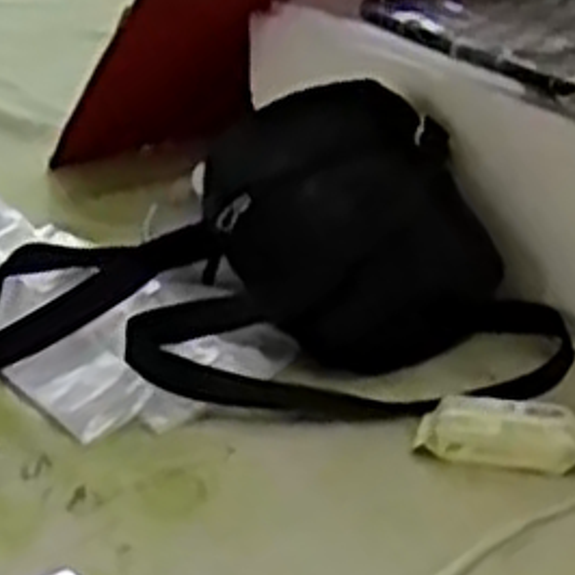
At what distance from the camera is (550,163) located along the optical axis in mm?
847

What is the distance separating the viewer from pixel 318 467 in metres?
0.752

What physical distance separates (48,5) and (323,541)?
102.1 centimetres

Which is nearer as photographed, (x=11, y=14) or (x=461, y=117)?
(x=461, y=117)

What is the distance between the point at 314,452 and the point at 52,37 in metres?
0.861

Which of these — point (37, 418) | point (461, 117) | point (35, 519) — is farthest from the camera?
point (461, 117)

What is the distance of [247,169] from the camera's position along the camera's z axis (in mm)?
900

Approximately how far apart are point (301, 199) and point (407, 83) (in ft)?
0.367

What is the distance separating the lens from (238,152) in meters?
0.925

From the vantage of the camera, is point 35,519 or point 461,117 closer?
point 35,519

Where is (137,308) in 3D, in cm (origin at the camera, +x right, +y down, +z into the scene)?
(-9.4, 1.3, 83.7)

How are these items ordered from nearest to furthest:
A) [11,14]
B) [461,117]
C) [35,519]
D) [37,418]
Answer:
[35,519]
[37,418]
[461,117]
[11,14]

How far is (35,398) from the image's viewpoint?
806 mm

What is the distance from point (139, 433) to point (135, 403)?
2.0 centimetres

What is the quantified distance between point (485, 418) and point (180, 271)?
0.754ft

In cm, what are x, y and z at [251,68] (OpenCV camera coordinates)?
(-2.9, -17.4, 109.7)

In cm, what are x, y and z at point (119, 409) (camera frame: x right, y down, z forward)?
(-9.9, 7.2, 78.8)

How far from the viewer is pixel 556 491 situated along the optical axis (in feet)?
2.357

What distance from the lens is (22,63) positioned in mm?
1477

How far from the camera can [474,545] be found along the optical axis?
67.5cm

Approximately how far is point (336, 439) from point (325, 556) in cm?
12.5

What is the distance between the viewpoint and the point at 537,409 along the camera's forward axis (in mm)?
766
